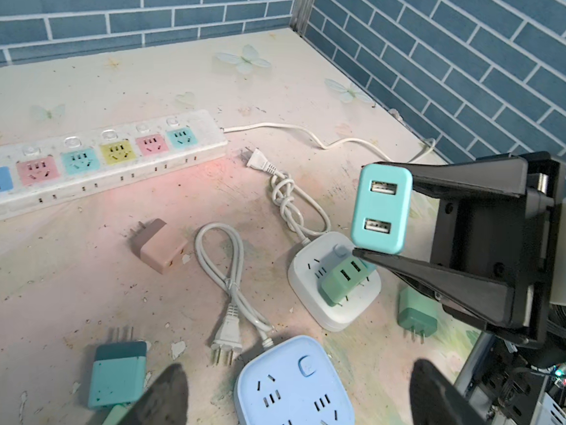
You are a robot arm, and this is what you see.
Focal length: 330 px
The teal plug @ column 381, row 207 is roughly 3 cm across.
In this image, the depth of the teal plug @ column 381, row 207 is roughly 17 cm.
